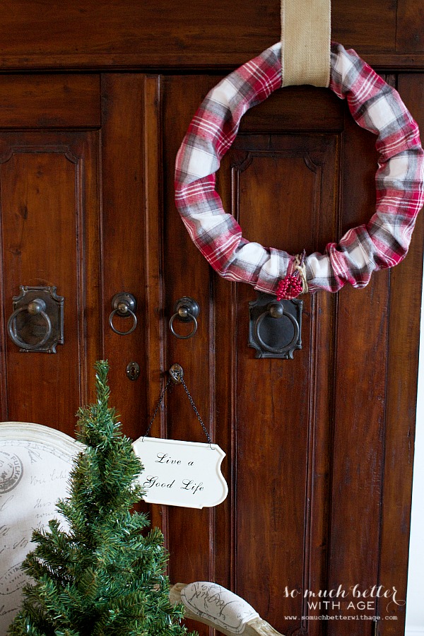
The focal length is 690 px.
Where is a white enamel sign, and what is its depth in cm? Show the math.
Position in the image: (181, 472)
Edges: (136, 454), (227, 488)
Size in the image = sqrt((227 - 136)^2 + (488 - 454)^2) = 97 px
Actual size: about 17.5 cm
Depth = focal length * actual size / size in the image = 690 * 17.5 / 97 = 124.5 cm
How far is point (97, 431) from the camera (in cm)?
91.7
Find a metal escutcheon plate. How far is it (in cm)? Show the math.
Position in the image: (275, 326)
Edges: (271, 295), (278, 357)
Size in the image = sqrt((278 - 271)^2 + (357 - 295)^2) = 62 px
Actual size: about 11.1 cm
Depth = focal length * actual size / size in the image = 690 * 11.1 / 62 = 123.5 cm
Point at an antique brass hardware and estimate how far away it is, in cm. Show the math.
Position in the image: (37, 319)
Edges: (34, 351), (39, 287)
Size in the image = sqrt((39 - 34)^2 + (351 - 287)^2) = 64 px
Actual size: about 11.6 cm
Depth = focal length * actual size / size in the image = 690 * 11.6 / 64 = 125.1 cm
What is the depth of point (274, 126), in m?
1.190
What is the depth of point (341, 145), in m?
1.193
